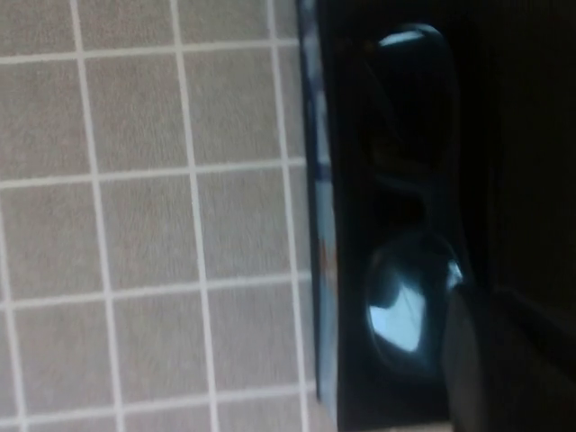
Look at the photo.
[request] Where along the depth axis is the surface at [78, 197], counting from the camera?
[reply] Around 8.6 in
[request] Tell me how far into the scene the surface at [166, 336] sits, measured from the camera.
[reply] Around 9.0 in
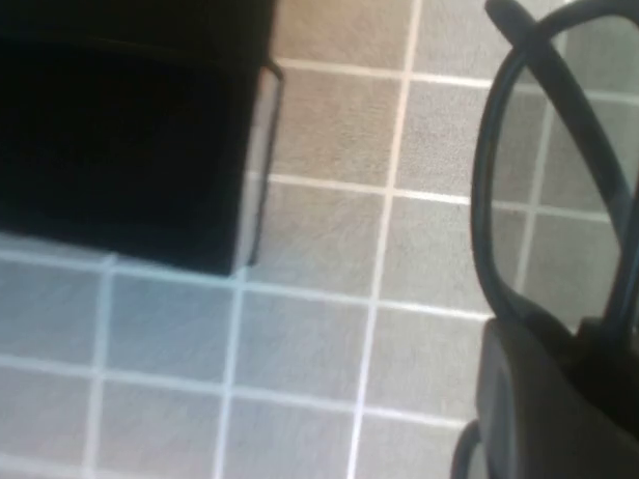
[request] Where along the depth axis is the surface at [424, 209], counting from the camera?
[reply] Around 8.5 in
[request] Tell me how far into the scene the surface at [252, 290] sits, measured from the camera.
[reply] Around 8.7 in
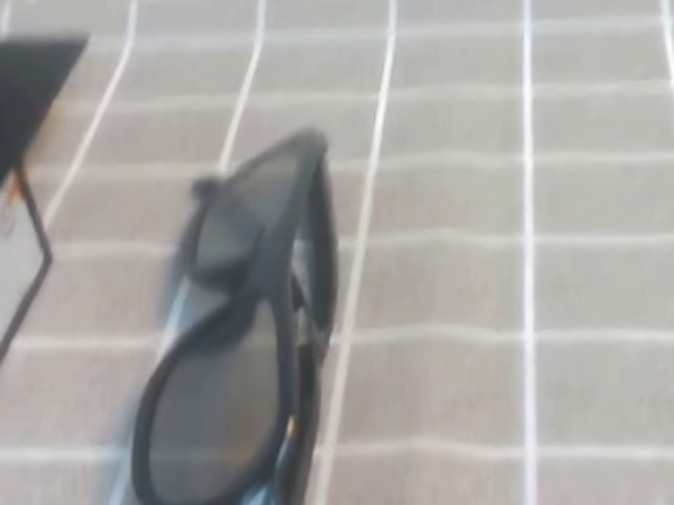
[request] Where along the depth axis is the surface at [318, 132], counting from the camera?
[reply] Around 15.9 in
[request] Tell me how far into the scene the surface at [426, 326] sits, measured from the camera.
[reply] Around 13.0 in
